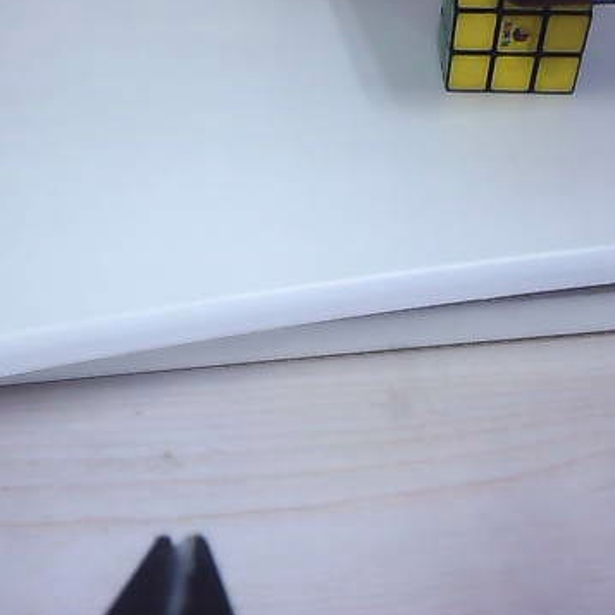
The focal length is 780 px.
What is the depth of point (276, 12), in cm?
44.3
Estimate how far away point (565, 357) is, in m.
0.294
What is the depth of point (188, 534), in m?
0.248
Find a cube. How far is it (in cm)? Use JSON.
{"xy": [496, 47], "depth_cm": 35.0}
